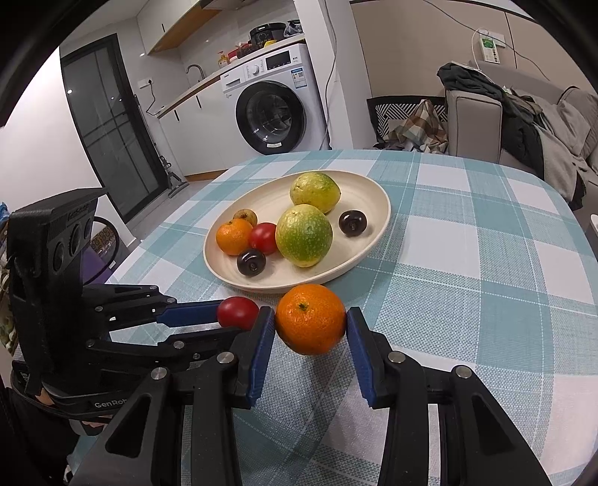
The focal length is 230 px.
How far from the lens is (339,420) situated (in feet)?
0.358

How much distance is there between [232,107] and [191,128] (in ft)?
2.291

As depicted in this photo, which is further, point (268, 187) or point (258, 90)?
point (258, 90)

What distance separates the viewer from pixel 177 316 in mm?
149

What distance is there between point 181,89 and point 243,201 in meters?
2.523

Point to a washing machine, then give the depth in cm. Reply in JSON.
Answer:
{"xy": [273, 101], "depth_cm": 119.7}

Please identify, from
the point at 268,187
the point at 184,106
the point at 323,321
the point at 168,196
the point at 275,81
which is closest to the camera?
the point at 323,321

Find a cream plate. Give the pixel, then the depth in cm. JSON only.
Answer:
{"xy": [374, 194], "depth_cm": 23.3}

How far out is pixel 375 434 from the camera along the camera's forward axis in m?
0.098

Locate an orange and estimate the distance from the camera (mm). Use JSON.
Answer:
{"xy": [311, 318], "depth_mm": 111}

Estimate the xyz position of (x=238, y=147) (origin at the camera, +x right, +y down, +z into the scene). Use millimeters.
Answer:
(-531, -823, 1494)

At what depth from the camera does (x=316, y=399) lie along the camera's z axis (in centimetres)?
12.2

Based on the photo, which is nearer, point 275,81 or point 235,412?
point 235,412

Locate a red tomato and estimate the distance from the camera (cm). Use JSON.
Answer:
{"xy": [237, 312], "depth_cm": 15.4}

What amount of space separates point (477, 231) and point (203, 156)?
6.943 ft

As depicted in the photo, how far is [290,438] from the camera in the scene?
0.106 meters

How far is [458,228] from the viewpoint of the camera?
0.194 m

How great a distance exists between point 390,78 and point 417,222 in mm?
1480

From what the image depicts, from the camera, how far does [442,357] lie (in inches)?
4.69

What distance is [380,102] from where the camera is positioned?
1.190 meters

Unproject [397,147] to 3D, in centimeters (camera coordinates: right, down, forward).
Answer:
(56.5, -72.1, 127.9)
